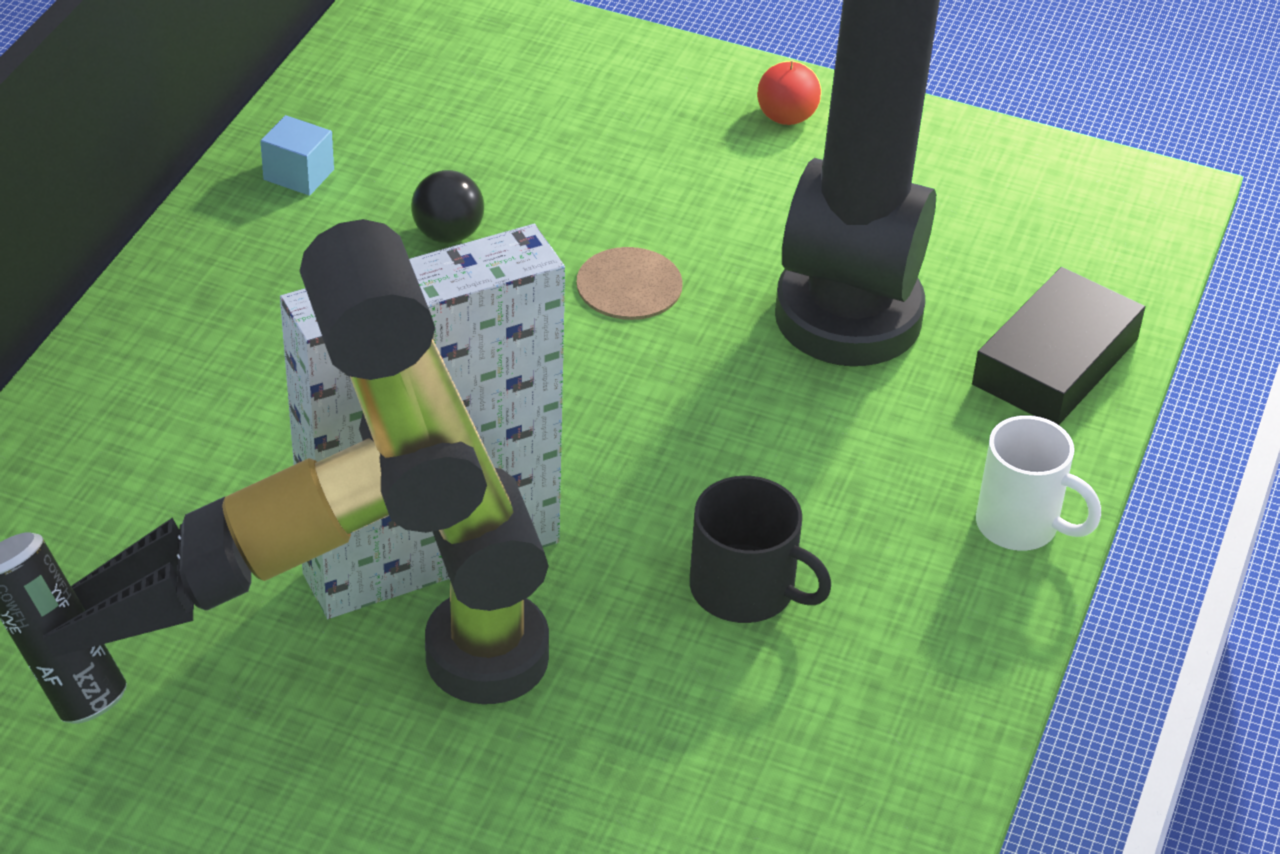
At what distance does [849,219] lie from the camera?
2.15 m

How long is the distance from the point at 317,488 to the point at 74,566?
1.159 feet

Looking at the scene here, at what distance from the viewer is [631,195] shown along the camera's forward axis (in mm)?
2390

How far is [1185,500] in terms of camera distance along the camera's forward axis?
3.02m

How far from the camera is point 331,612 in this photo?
2.00 meters

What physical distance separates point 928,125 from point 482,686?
845 mm

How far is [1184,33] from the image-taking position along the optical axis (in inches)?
145.81

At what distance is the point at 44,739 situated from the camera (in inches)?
74.93

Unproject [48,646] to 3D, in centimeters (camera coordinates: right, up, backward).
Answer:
(-41.1, -15.3, -177.0)

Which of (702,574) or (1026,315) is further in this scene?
(1026,315)

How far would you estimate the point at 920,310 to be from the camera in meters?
2.24

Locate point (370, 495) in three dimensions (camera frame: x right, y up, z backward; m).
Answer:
(-0.187, -0.048, -1.771)

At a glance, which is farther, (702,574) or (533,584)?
(702,574)

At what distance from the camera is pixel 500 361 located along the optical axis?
6.219 ft

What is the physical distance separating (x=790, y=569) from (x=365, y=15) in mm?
884

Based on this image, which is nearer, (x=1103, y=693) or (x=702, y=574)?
(x=702, y=574)

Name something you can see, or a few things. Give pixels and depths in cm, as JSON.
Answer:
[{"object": "coaster", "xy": [629, 283], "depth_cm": 229.3}, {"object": "box", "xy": [1058, 346], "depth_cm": 219.8}]

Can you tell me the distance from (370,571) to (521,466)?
0.14 meters
